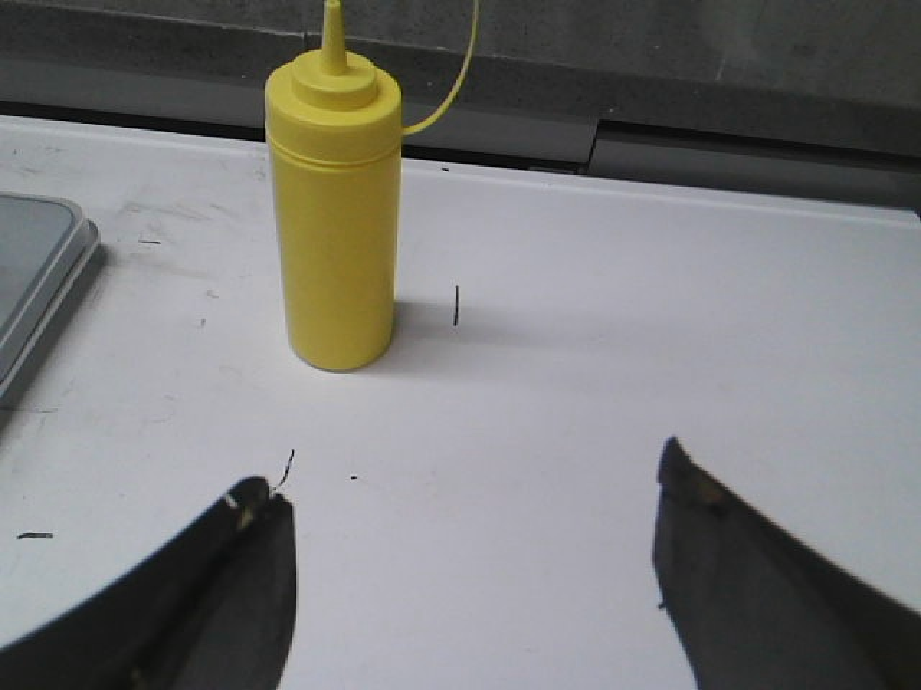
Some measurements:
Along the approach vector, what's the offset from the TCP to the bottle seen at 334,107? 22 cm
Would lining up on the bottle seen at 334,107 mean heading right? No
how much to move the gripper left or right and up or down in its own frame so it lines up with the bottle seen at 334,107 Left: 6 cm; up: 5 cm
